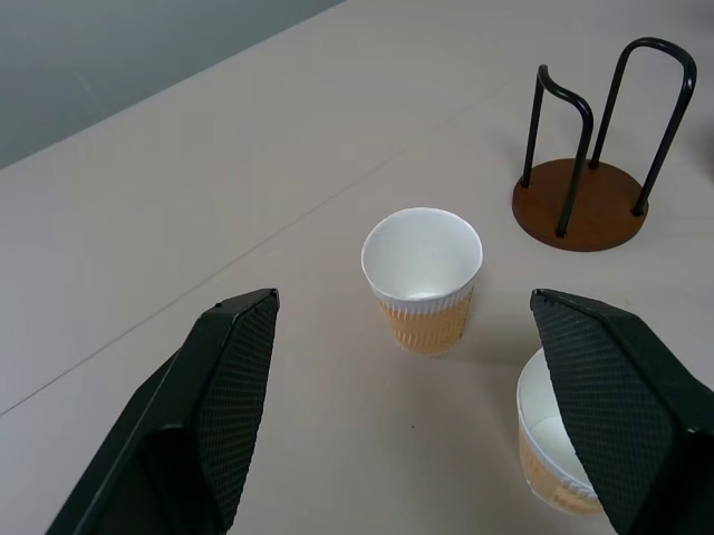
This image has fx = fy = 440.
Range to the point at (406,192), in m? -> 0.43 metres
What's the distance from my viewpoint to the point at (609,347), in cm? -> 7 centimetres
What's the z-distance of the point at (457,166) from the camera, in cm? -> 44 centimetres
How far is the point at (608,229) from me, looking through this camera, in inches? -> 14 inches
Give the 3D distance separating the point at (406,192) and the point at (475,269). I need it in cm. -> 19 centimetres
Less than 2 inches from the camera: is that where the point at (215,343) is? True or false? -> False
